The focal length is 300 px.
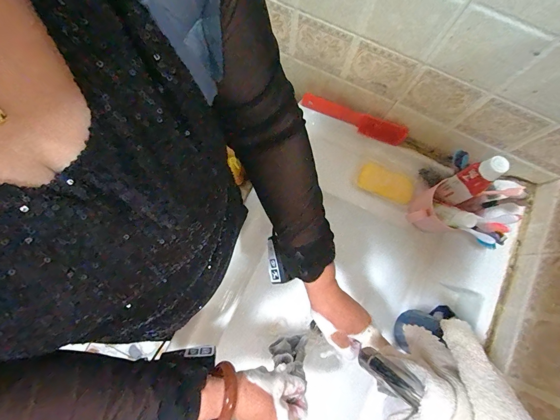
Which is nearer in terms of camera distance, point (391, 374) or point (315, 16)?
point (391, 374)

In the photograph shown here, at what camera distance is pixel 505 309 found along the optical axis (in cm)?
48.2

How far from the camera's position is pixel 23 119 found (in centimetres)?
15.7

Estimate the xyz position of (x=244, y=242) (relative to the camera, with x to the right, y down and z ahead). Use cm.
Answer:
(-6.5, 5.9, 54.3)

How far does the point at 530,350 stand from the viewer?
411 mm

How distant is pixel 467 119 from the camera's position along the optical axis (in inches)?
18.86

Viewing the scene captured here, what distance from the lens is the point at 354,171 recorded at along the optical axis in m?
0.607

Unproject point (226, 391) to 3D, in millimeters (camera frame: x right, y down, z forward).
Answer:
(-62, 212, 351)

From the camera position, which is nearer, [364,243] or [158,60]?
[158,60]

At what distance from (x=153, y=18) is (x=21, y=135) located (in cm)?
9.4

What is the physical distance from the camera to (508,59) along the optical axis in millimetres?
363

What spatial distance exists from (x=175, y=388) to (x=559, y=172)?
0.643m

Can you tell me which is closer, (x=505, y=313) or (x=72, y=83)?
(x=72, y=83)

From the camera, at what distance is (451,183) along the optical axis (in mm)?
490

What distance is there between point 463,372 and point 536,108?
363 millimetres

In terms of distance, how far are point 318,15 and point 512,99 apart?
0.290 meters

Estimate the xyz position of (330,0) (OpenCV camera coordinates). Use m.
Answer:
(0.067, -0.277, 0.396)

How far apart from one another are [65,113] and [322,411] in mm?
636

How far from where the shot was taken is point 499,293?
1.636 feet

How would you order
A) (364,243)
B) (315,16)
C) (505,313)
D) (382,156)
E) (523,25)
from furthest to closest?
(364,243) → (382,156) → (505,313) → (315,16) → (523,25)

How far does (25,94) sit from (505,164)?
0.477 meters

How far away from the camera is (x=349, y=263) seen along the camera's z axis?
26.74 inches

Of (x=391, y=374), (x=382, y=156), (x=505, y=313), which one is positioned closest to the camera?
(x=391, y=374)
